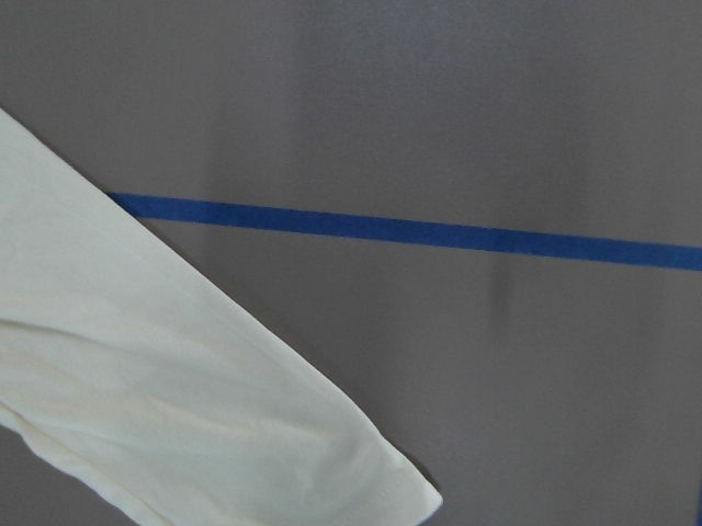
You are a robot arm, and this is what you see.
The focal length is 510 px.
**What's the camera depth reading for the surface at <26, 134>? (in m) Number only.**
0.227

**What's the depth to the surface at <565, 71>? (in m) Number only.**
0.214

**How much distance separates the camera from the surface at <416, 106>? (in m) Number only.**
0.218

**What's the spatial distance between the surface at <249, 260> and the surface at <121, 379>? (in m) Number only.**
0.082

